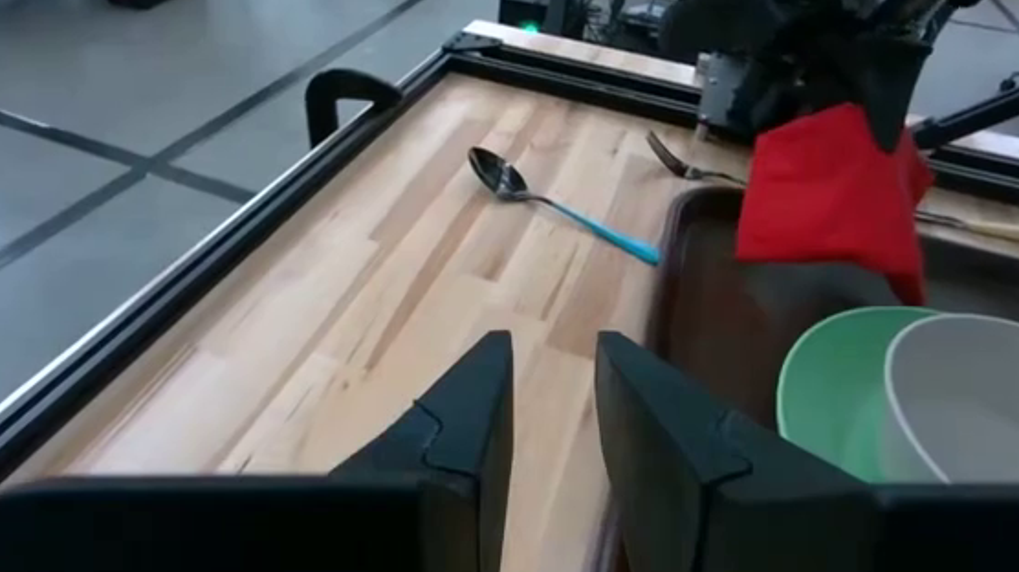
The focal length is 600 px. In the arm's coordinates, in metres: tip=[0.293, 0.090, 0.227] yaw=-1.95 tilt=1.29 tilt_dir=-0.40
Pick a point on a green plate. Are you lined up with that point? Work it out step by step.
Green plate: pixel (831, 400)
Going straight down, the gripper lands: below the image
Offset right in the image ≈ 0.212 m
Offset up in the image ≈ 0.177 m
Image right, in the arm's axes = (cos(yaw), sin(yaw)) = (cos(-1.95), sin(-1.95)) = (-0.370, -0.929)
Image up, in the arm's axes = (-sin(yaw), cos(yaw)) = (0.929, -0.370)
Move = offset right · image right + offset up · image up = 0.212 · (-0.370, -0.929) + 0.177 · (0.929, -0.370) = (0.086, -0.262) m
New position = tip + move = (0.293, 0.090) + (0.086, -0.262) = (0.379, -0.172) m
Distance to move = √(0.086² + (-0.262)²) = 0.276 m
Lined up (within 0.02 m)? 0.276 ≥ 0.02, so no
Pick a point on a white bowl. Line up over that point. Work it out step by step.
White bowl: pixel (986, 422)
Going straight down, the gripper lands: below the image
Offset right in the image ≈ 0.306 m
Offset up in the image ≈ 0.162 m
Image right, in the arm's axes = (cos(yaw), sin(yaw)) = (cos(-1.95), sin(-1.95)) = (-0.370, -0.929)
Image up, in the arm's axes = (-sin(yaw), cos(yaw)) = (0.929, -0.370)
Move = offset right · image right + offset up · image up = 0.306 · (-0.370, -0.929) + 0.162 · (0.929, -0.370) = (0.037, -0.344) m
New position = tip + move = (0.293, 0.090) + (0.037, -0.344) = (0.330, -0.254) m
Distance to move = √(0.037² + (-0.344)²) = 0.346 m
Lined up before the move (within 0.02 m)? 0.346 ≥ 0.02, so no
